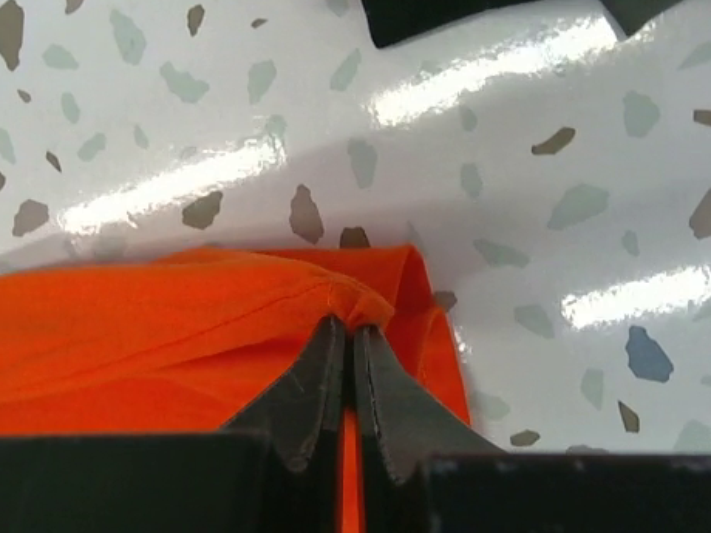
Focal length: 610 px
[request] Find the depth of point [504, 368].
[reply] 21 centimeters
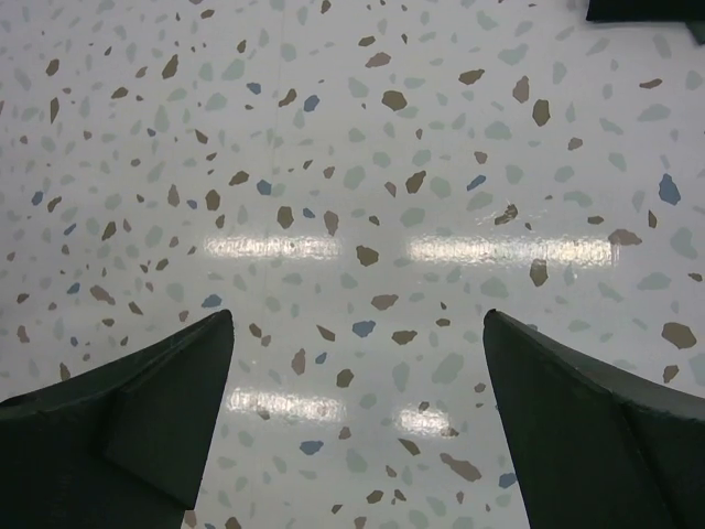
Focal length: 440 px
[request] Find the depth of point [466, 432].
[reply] 31 centimeters
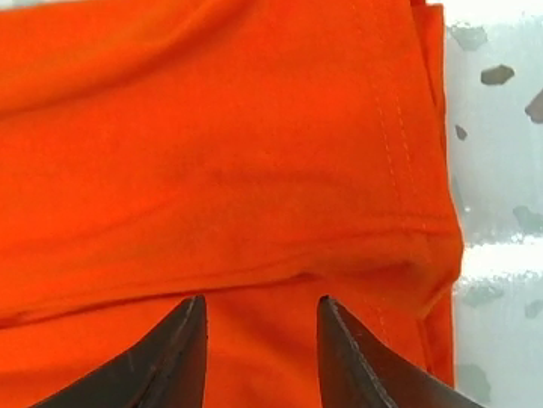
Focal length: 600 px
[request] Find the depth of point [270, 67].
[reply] 20 centimeters
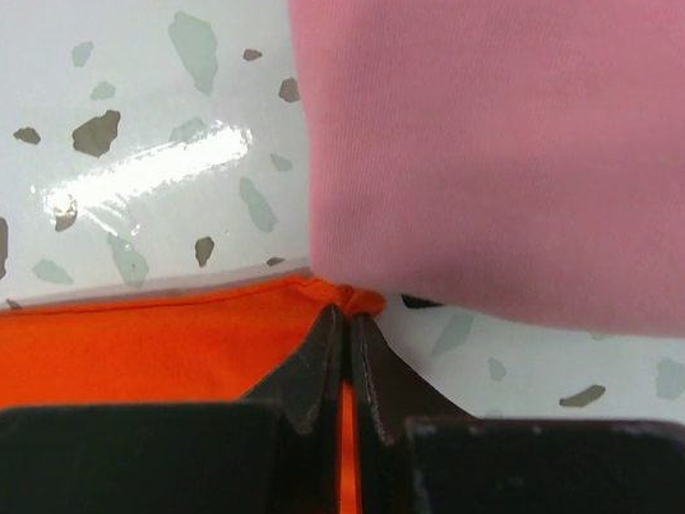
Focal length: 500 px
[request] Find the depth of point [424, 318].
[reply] 16 centimeters
